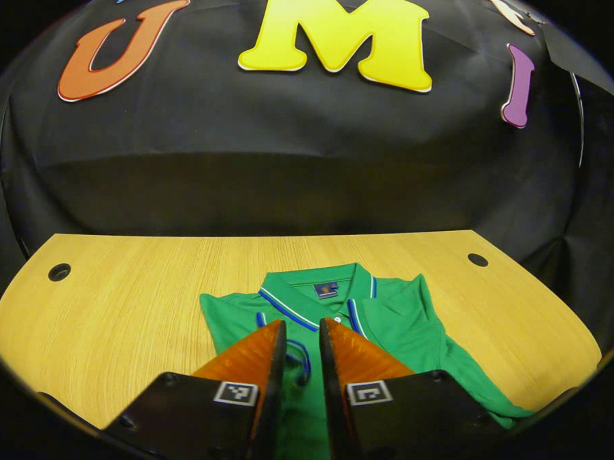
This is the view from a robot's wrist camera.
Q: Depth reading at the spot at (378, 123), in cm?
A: 30.0
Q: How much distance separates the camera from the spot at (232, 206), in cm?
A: 32.2
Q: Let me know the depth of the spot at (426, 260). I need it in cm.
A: 36.5
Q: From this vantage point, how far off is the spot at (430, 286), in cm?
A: 29.8
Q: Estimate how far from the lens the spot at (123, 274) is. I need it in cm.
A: 21.5
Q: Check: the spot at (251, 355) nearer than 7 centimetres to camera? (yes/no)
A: no
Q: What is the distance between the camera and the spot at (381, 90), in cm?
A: 26.8
